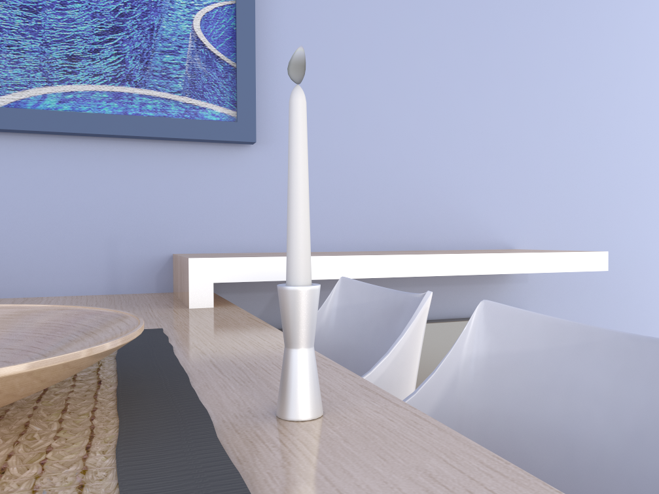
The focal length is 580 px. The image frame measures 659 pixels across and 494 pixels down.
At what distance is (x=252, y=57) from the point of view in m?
1.84

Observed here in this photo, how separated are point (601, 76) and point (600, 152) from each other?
1.03 feet

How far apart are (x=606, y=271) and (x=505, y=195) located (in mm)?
592

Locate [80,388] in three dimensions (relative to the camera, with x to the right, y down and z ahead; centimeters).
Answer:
(-28, 16, 64)

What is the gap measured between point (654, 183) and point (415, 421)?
2423 mm

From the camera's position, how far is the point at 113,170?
1.77 meters

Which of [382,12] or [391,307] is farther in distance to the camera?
[382,12]

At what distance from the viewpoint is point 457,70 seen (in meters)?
2.17

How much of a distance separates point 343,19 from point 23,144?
1107 mm

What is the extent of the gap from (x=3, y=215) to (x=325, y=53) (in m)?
1.14

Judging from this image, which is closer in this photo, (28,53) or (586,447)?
(586,447)

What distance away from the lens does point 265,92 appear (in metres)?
1.93

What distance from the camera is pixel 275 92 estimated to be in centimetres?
194

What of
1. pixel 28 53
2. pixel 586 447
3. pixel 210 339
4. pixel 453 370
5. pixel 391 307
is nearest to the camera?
pixel 586 447

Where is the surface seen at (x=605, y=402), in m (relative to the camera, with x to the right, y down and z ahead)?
(0.33, 0.19, 0.70)

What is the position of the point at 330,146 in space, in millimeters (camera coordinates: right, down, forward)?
(5, -346, 2005)

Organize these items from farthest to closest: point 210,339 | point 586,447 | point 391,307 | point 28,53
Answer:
point 28,53
point 391,307
point 210,339
point 586,447

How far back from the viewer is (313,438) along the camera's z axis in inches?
19.1

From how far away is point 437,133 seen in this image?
2146 millimetres

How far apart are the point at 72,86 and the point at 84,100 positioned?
0.05 metres

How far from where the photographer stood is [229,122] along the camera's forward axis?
1816mm

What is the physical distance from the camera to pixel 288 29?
1.95m

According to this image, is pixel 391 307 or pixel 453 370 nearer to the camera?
pixel 453 370
